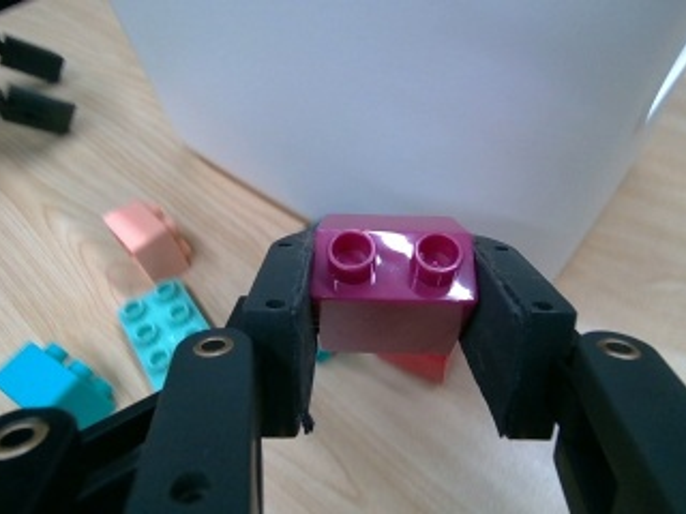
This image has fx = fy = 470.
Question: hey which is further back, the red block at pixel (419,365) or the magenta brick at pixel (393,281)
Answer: The red block is further.

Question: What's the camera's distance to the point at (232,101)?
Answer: Close to 205 millimetres.

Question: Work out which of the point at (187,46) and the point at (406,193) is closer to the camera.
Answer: The point at (406,193).

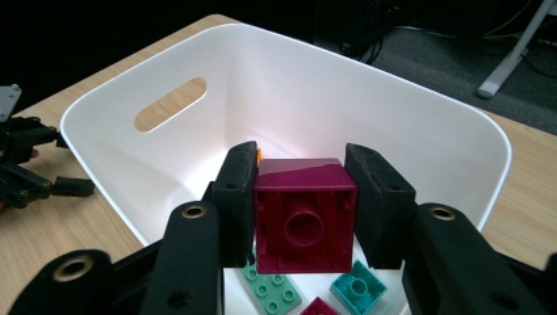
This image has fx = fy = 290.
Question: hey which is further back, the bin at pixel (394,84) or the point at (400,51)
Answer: The point at (400,51) is further.

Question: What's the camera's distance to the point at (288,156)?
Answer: Close to 340 millimetres.

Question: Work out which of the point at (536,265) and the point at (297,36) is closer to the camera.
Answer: The point at (536,265).

